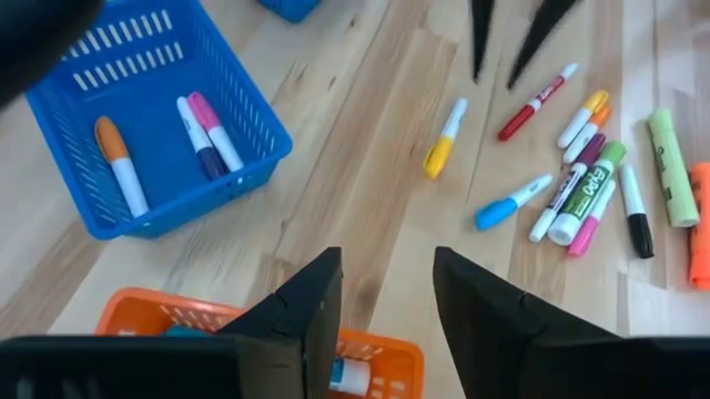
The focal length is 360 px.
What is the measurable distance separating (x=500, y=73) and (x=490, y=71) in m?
0.010

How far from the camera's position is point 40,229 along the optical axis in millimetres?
222

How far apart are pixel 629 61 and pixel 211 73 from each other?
0.429 metres

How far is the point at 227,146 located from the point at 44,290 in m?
0.138

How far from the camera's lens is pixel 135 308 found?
171mm

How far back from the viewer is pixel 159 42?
0.858 ft

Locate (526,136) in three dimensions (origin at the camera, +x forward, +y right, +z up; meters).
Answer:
(0.321, 0.152, 0.059)

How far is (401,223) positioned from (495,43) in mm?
226

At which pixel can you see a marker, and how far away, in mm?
(350, 378), 196 mm

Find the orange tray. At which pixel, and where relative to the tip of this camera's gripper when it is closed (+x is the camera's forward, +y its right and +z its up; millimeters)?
(134, 316), offset (64, -118, -36)

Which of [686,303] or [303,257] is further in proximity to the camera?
[686,303]

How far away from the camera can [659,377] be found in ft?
0.121

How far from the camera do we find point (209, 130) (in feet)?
0.832

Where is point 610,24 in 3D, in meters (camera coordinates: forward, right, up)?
(0.407, 0.290, 0.204)

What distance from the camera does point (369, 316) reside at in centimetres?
23.8

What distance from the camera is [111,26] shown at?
0.236 m

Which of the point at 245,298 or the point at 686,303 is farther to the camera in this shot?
the point at 686,303

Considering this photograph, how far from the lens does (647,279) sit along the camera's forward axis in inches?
11.24

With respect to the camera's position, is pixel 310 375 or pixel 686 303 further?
pixel 686 303
